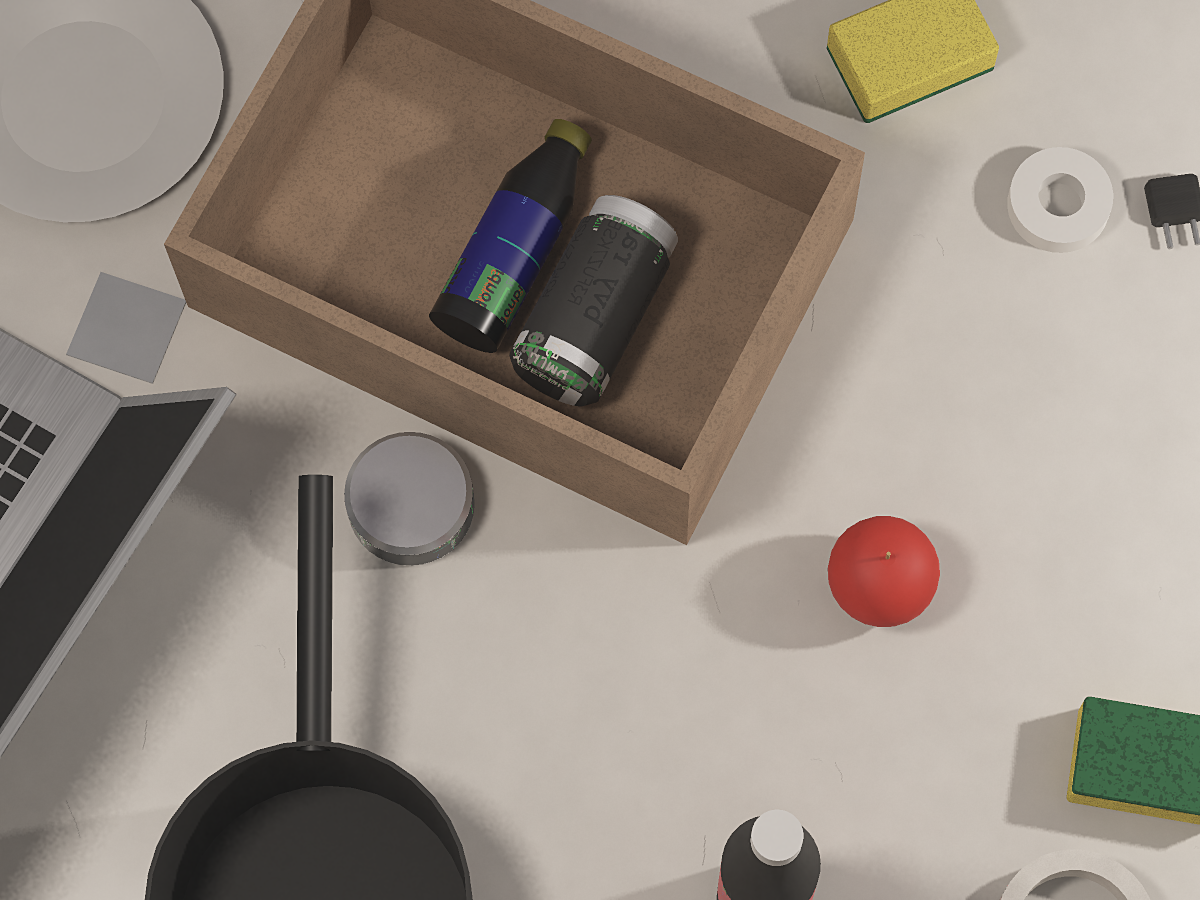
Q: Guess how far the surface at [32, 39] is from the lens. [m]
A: 2.28 m
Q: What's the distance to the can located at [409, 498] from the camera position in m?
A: 2.15 m
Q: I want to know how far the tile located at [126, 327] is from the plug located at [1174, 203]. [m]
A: 0.72 m
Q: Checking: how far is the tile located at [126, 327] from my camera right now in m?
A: 2.22 m
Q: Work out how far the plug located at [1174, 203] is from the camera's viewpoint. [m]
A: 2.23 m
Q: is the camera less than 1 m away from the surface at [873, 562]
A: no
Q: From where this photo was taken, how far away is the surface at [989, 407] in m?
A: 2.20 m
